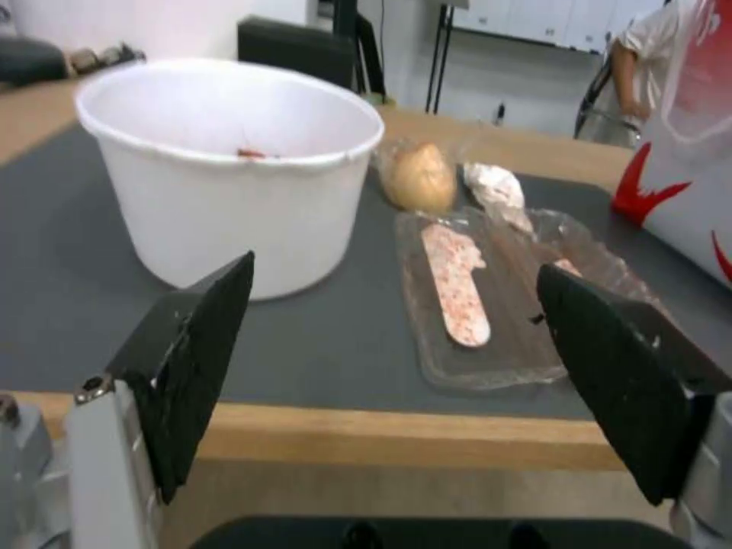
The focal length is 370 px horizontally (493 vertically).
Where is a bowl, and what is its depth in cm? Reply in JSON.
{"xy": [229, 172], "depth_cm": 22.4}
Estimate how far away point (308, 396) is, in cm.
23.9
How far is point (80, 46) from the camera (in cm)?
72.4
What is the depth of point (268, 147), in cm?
40.8
